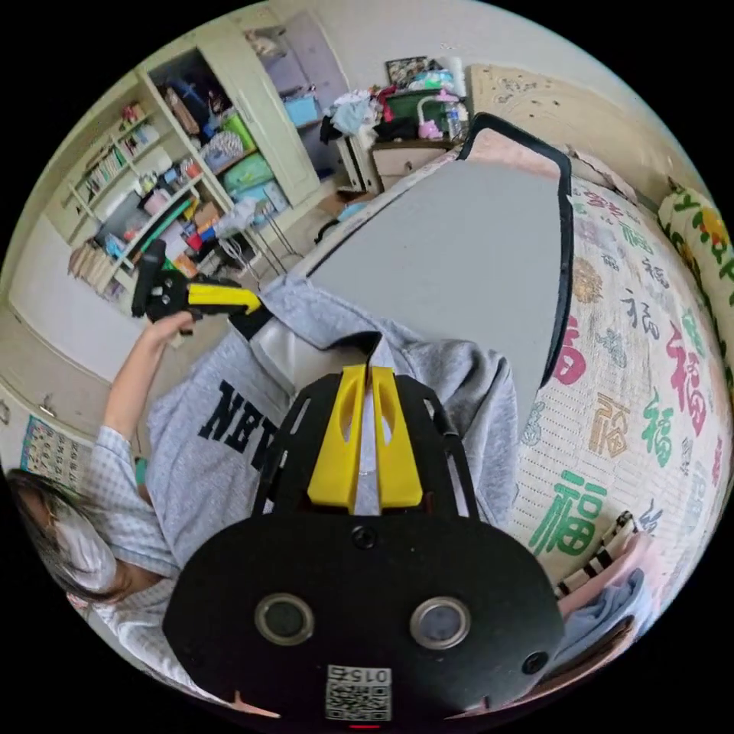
A string stretched from the surface at (483, 434) to the surface at (458, 250) would measure 13.6 inches.
The range offset of the surface at (205, 336) beyond the surface at (362, 214) is 34.4 inches.
Comparing how far the surface at (375, 294) and the surface at (483, 434) are from the camera, the nearer is the surface at (483, 434).
